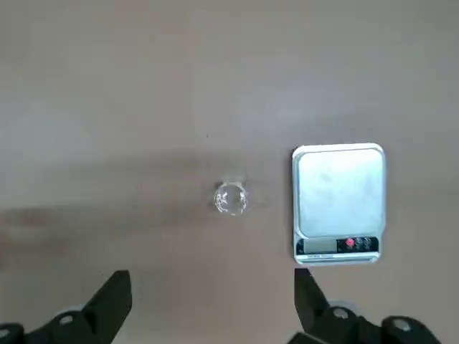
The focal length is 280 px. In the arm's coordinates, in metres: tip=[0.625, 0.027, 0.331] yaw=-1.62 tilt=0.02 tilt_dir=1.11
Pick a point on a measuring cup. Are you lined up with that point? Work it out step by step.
Measuring cup: at (231, 198)
Going straight down, the gripper lands at: (229, 184)
Gap right in the picture ≈ 0.002 m
Gap up in the picture ≈ -0.025 m
Picture right, in the arm's axes = (cos(yaw), sin(yaw)) = (cos(-1.62), sin(-1.62)) = (-0.049, -0.999)
Picture up, in the arm's axes = (-sin(yaw), cos(yaw)) = (0.999, -0.049)
Move = gap right * picture right + gap up * picture up = 0.002 * (-0.049, -0.999) + (-0.025) * (0.999, -0.049) = (-0.025, -0.001) m
Target = tip + move = (0.625, 0.027) + (-0.025, -0.001) = (0.600, 0.026) m
Distance to move = sqrt((-0.025)^2 + (-0.001)^2) = 0.025 m
Lined up (within 0.02 m)? 0.025 >= 0.02, so no
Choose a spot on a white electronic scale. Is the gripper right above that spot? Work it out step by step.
White electronic scale: at (338, 203)
Going straight down, the gripper lands at: (229, 184)
Gap right in the picture ≈ 0.175 m
Gap up in the picture ≈ -0.026 m
Picture right, in the arm's axes = (cos(yaw), sin(yaw)) = (cos(-1.62), sin(-1.62)) = (-0.049, -0.999)
Picture up, in the arm's axes = (-sin(yaw), cos(yaw)) = (0.999, -0.049)
Move = gap right * picture right + gap up * picture up = 0.175 * (-0.049, -0.999) + (-0.026) * (0.999, -0.049) = (-0.035, -0.174) m
Target = tip + move = (0.625, 0.027) + (-0.035, -0.174) = (0.590, -0.147) m
Distance to move = sqrt((-0.035)^2 + (-0.174)^2) = 0.177 m
Lined up (within 0.02 m)? 0.177 >= 0.02, so no
